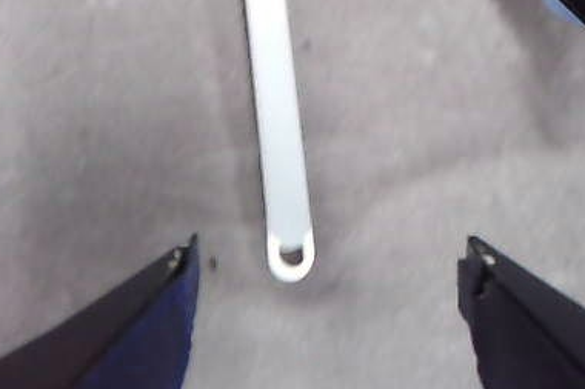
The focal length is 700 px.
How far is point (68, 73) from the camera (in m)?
0.31
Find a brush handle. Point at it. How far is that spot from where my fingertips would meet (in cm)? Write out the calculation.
Where the fingertips would meet: pixel (331, 261), depth ≈ 13.3 cm
Brush handle: pixel (274, 77), depth ≈ 31.5 cm
Ahead = object depth - fingertip depth = 31.5 - 13.3 = 18.2 cm
Right of the fingertips ≈ -2.6 cm
Down from the fingertips ≈ -4.7 cm
Total distance = √(ahead² + right² + down²) = √(18.2² + (-2.6)² + (-4.7)²) = 19.0 cm
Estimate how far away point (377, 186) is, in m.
0.32
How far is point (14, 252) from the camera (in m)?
0.27
